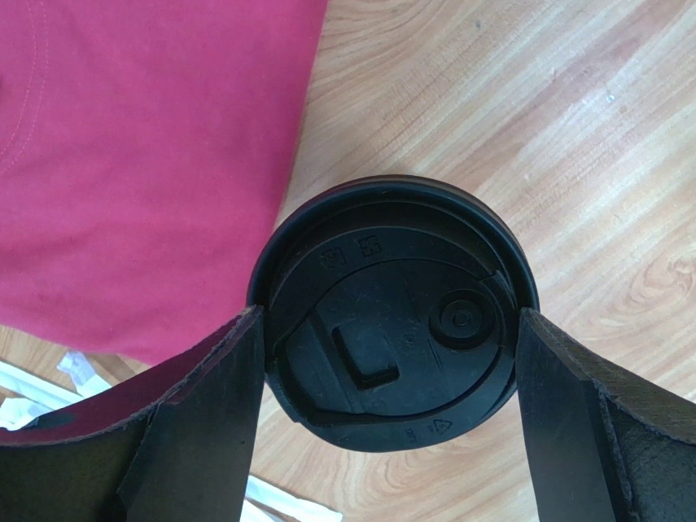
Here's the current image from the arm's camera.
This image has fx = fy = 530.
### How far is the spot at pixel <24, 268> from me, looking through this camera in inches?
10.1 inches

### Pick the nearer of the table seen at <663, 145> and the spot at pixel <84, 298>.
The table seen at <663, 145>

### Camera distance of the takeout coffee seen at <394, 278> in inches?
5.6 inches

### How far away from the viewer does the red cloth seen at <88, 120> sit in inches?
9.1 inches

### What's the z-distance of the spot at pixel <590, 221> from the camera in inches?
9.2 inches

